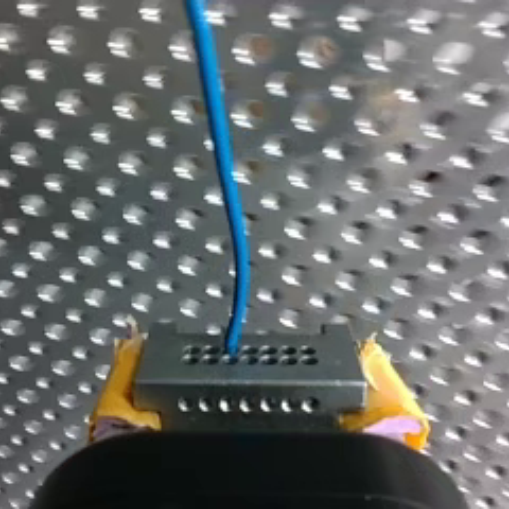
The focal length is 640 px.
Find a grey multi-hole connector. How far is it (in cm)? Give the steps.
Pixel: (283, 387)
Edge pixels: (136, 377), (363, 377)
Span in the image = 363 - 136 = 227 px
Real span ≈ 4.0 cm
Distance from the camera = focal length * real span / span in the image = 640 * 4.0 / 227 = 11.3 cm
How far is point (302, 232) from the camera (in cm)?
22.8
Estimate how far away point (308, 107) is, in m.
0.203
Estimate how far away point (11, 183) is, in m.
0.237
